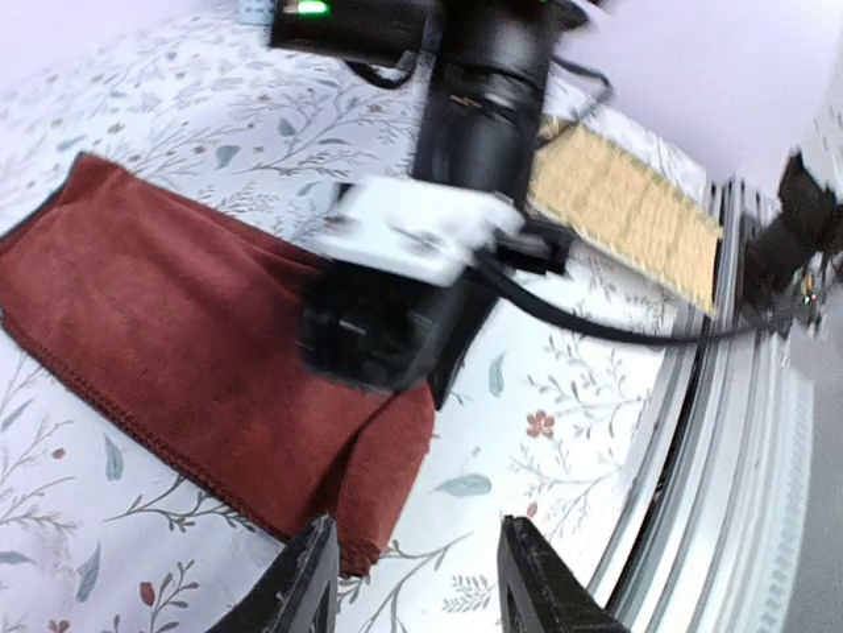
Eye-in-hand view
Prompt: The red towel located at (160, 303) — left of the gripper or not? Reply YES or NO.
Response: YES

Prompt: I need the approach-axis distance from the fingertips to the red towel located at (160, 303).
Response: ~5 in

